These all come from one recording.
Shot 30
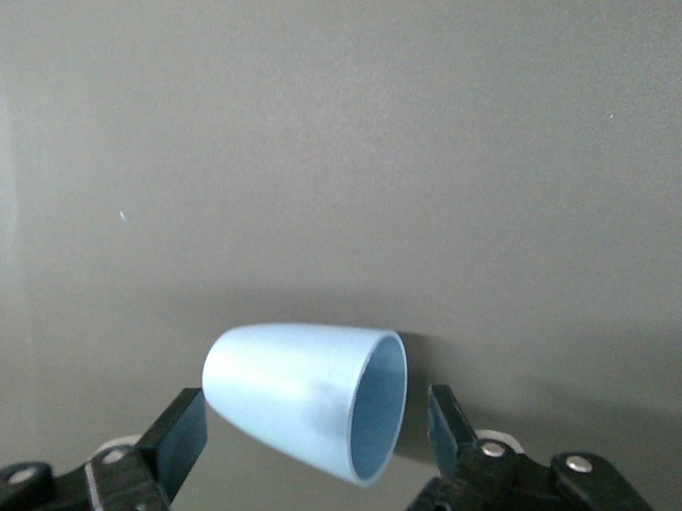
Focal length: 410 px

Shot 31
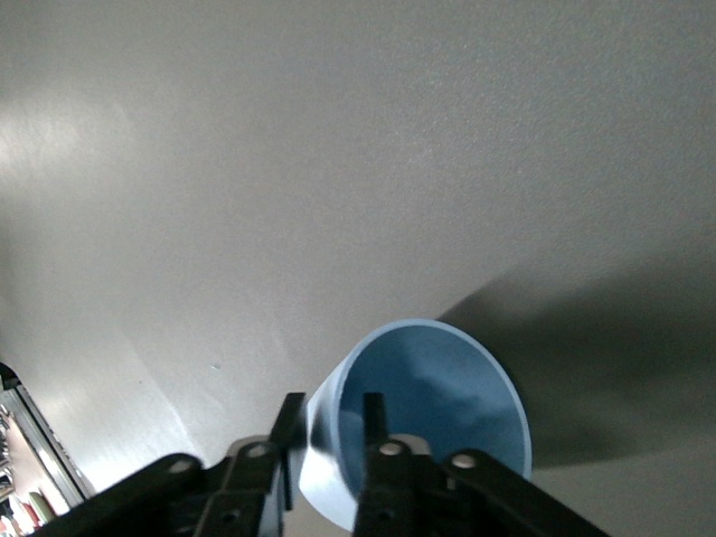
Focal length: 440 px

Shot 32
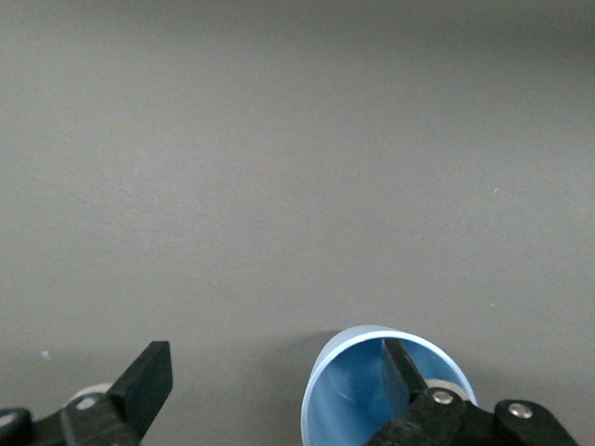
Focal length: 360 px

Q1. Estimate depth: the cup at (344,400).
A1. 25.4 centimeters

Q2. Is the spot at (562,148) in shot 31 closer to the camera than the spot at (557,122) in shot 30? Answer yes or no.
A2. Yes

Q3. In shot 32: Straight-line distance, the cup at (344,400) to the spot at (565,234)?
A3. 21.1 centimeters

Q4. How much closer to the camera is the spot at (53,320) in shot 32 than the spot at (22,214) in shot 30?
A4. 10.5 centimeters

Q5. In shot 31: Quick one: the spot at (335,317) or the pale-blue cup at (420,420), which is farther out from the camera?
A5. The spot at (335,317)

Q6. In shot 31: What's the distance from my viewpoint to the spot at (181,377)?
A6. 40.1 centimeters

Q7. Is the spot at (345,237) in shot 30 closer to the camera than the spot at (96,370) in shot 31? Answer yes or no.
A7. Yes

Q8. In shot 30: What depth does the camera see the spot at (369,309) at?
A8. 25.8 centimeters

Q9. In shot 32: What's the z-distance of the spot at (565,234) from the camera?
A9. 27.6 centimeters

